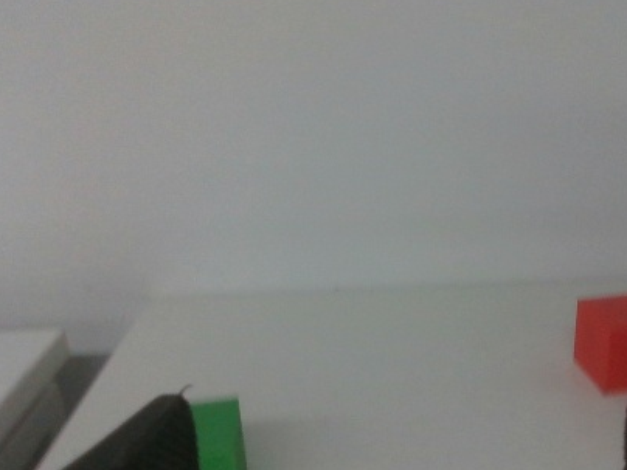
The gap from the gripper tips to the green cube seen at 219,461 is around 10.3 in.
